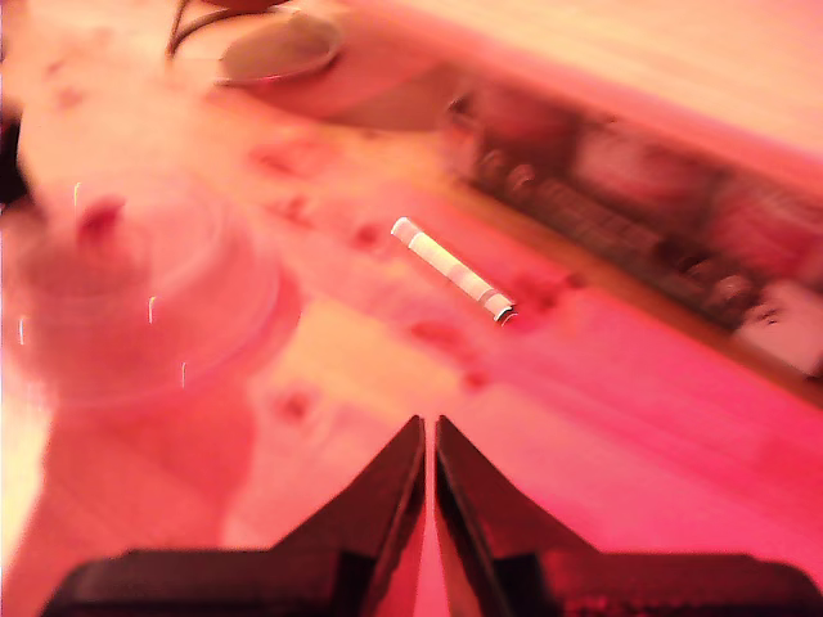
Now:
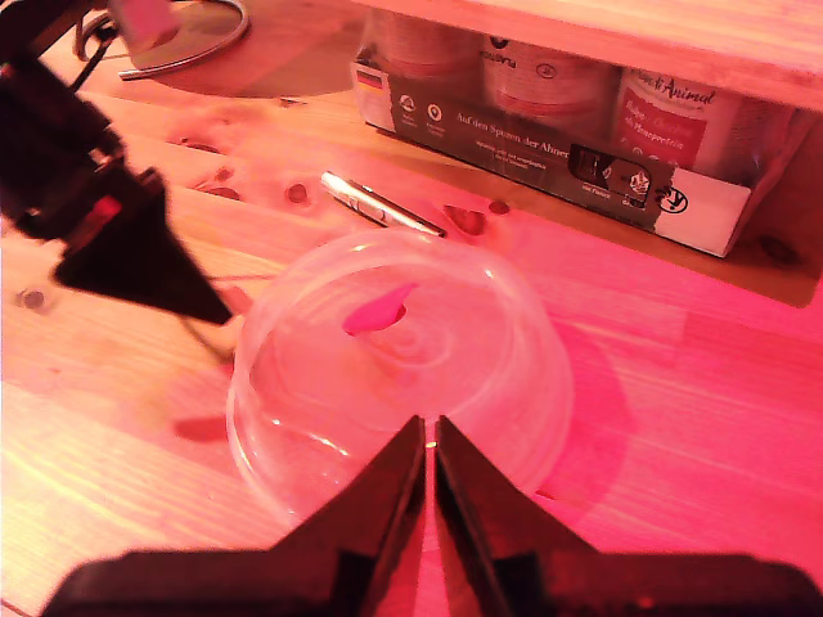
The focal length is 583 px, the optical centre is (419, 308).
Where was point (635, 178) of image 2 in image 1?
[729, 279]
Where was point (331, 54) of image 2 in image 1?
[420, 92]
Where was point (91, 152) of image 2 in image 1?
moved
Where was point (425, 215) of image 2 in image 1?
[498, 278]
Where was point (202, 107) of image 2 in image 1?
[287, 126]
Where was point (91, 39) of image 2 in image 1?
[188, 38]
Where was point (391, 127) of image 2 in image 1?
[476, 179]
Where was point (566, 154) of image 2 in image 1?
[658, 239]
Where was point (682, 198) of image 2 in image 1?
[776, 309]
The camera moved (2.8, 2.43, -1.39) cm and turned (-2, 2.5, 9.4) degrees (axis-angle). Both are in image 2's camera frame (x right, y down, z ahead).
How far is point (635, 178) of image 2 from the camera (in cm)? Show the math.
In image 1: (729, 279)
Lens distortion: small
Corrected for the turn = (729, 279) rotated by (2, -2.5, -9.4) degrees = (688, 212)
Shift in x = 688 - 635 = 53 px
Pixels from centre = 688 - 419 = 269 px
Depth = (focal length * move right - pixels from centre * move ahead) / shift = (583 * 2.8 - 269 * (-1.39)) / 53 = (1632.4 - (-373.91)) / 53 = 2006.31 / 53 = 37.9 cm
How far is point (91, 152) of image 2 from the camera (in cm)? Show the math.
In image 1: it moved, so can't triangulate
Estimated depth: about 25.3 cm
